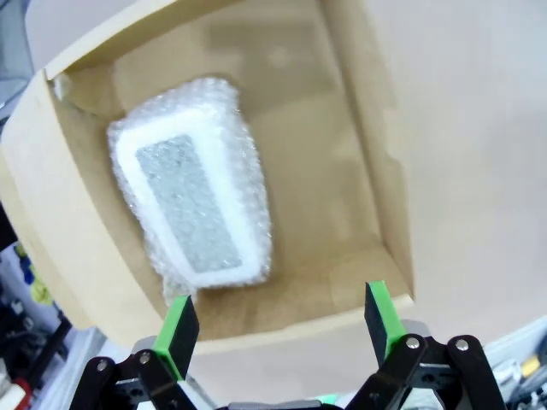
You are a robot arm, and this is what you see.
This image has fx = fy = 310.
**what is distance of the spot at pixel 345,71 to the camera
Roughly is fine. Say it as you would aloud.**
Two hundred fourteen millimetres

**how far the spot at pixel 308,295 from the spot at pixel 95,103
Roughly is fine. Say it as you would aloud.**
Two hundred twenty-three millimetres

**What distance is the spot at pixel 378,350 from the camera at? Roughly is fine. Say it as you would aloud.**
One hundred ten millimetres

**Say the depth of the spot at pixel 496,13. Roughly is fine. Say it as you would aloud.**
One hundred eighty-four millimetres

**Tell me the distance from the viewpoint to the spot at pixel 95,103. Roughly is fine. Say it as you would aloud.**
One hundred ninety-eight millimetres

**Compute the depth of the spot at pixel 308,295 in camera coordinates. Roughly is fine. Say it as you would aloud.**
Two hundred thirty-seven millimetres

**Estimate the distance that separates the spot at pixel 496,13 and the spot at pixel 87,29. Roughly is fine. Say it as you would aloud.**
Three hundred sixty-six millimetres

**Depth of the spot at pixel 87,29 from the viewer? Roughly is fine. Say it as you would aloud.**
Two hundred nine millimetres

